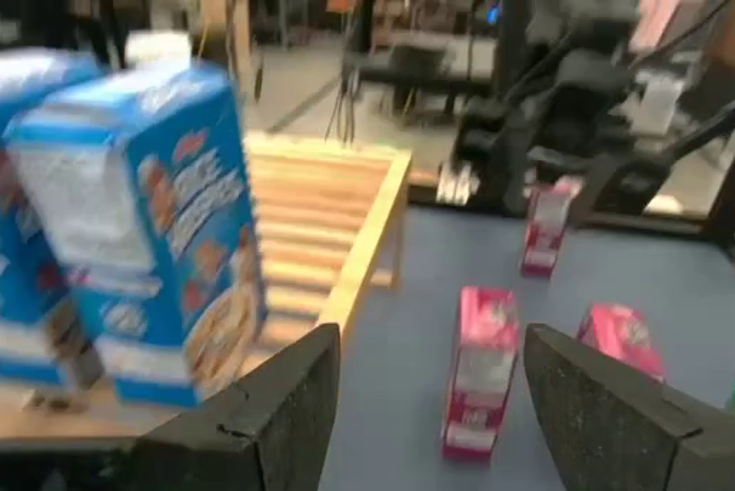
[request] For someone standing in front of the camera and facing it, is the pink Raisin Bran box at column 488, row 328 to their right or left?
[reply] Left.
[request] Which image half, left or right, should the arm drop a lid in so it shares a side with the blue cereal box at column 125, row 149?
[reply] Left.
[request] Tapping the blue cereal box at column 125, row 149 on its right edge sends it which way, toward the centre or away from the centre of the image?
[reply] Away from the centre.
